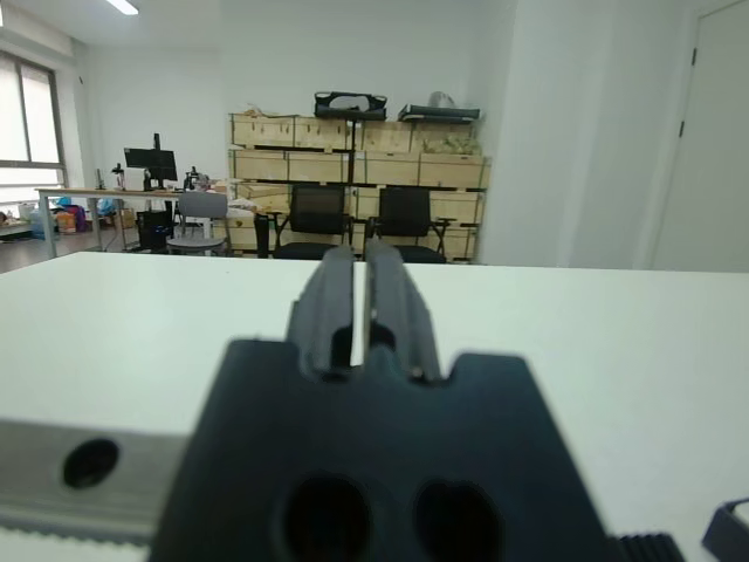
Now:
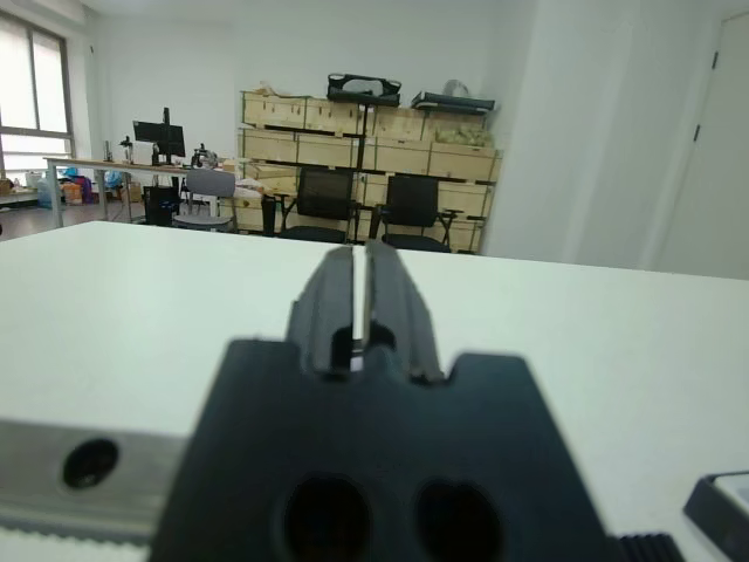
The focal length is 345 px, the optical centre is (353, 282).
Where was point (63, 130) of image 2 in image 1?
[55, 160]
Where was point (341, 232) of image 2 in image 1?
[335, 246]
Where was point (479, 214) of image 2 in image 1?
[472, 221]
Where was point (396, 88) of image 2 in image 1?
[382, 102]
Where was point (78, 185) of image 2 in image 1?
[72, 214]
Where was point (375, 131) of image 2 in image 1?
[363, 145]
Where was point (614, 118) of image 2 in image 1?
[599, 120]
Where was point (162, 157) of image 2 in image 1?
[154, 182]
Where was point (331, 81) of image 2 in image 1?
[318, 99]
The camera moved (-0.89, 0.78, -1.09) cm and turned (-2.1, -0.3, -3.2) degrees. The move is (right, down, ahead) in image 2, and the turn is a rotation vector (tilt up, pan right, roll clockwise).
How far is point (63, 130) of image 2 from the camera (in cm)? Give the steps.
In image 1: (55, 160)
Lens distortion: small
Without the rotation = (55, 160) rotated by (2.1, 0.3, 3.2) degrees = (61, 129)
Parallax in x = 61 − 63 = -2 px, too small to triangulate
Depth by eye ≈ 373.8 cm
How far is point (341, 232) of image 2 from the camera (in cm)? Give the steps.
In image 1: (335, 246)
Lens distortion: small
Without the rotation = (335, 246) rotated by (2.1, 0.3, 3.2) degrees = (339, 232)
Parallax in x = 339 − 341 = -2 px, too small to triangulate
Depth by eye ≈ 232.2 cm
